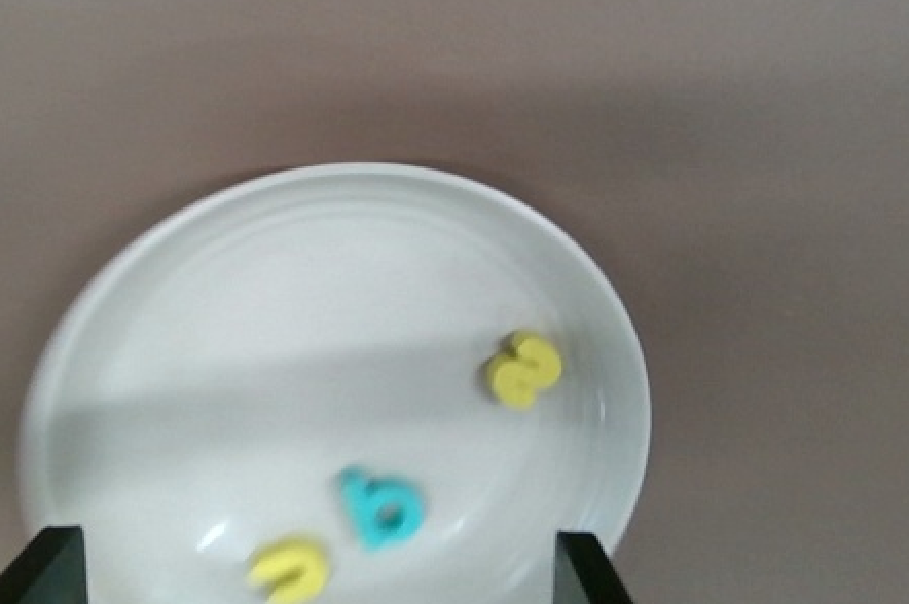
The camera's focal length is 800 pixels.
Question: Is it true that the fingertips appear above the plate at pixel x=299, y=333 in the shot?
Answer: No.

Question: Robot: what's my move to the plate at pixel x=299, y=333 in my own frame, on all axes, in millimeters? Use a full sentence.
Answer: The fingertips need to go 14 millimetres to the left, 24 millimetres up and 100 millimetres forward.

